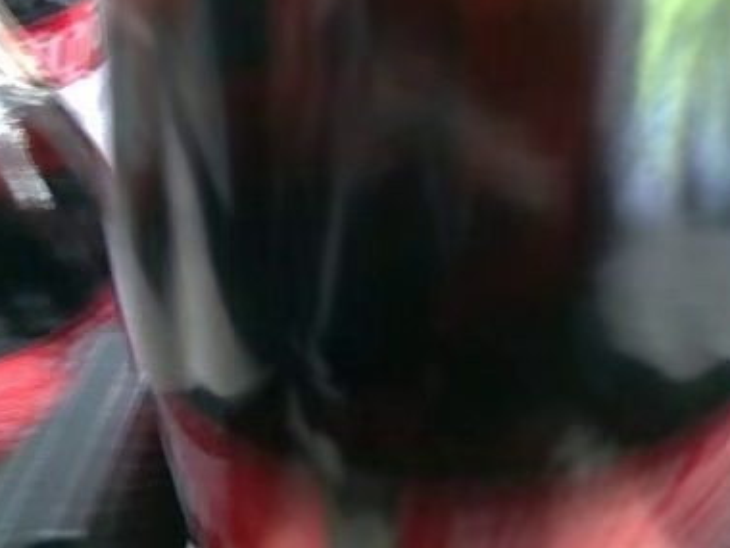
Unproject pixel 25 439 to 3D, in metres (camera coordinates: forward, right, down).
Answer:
(0.062, -0.028, 0.014)

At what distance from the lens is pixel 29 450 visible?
0.061 metres

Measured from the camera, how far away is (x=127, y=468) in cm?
6.3

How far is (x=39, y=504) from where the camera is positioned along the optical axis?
0.058 metres

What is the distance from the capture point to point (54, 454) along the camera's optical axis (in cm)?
6.1

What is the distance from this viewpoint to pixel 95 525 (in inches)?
2.33

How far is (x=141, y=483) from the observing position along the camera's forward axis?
0.065 meters

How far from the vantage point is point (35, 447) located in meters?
0.061

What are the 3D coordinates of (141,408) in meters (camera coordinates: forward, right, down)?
(0.066, -0.020, 0.012)

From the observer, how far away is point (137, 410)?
65 millimetres

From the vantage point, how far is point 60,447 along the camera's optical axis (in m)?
0.061
